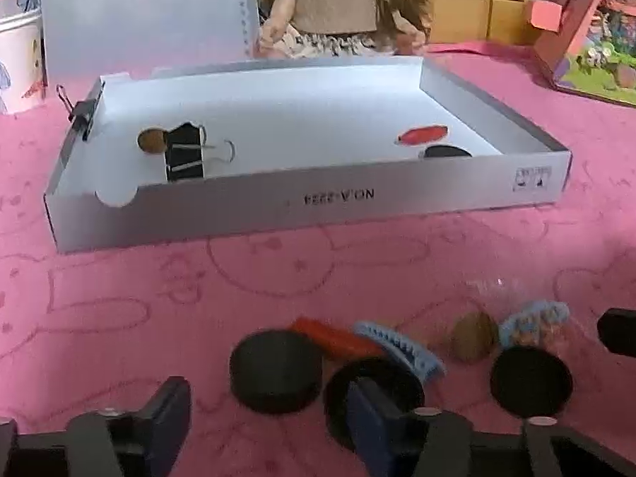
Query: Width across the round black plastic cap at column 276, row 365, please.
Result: ~3.2 cm
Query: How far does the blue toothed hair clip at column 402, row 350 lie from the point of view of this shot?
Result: ~18.8 cm
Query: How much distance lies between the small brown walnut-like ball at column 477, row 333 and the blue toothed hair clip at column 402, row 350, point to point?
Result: ~3.1 cm
